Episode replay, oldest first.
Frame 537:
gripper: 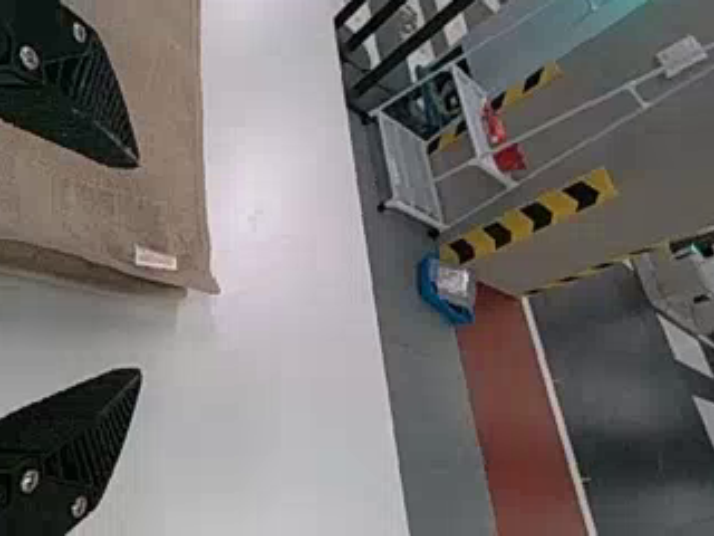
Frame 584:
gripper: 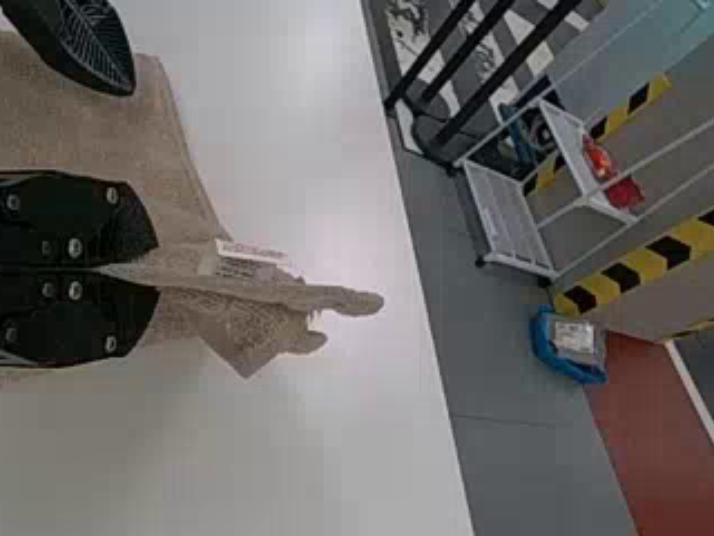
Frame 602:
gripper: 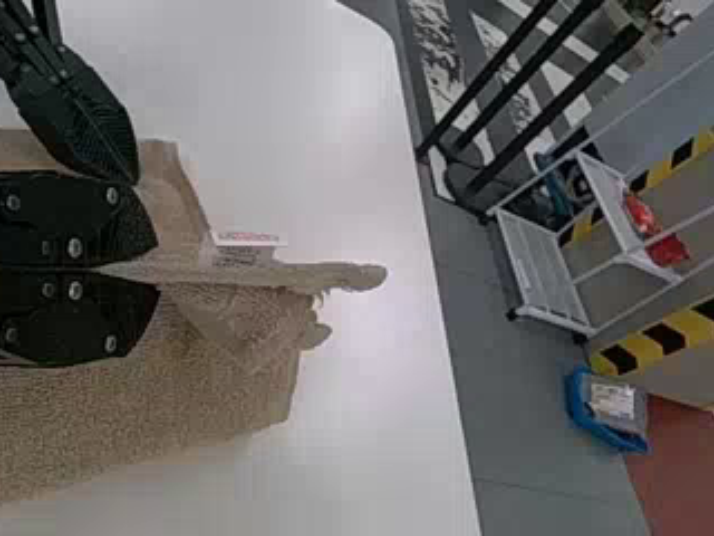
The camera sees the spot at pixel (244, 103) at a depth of 0.48 meters.
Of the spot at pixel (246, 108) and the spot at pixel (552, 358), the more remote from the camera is the spot at pixel (552, 358).
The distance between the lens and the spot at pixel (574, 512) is 1.57 meters.
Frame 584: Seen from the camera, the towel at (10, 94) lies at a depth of 0.31 meters.
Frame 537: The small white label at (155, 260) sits 0.30 meters from the camera.
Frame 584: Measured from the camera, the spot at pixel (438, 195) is 2.15 meters away.
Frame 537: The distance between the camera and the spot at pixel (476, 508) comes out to 1.85 meters.
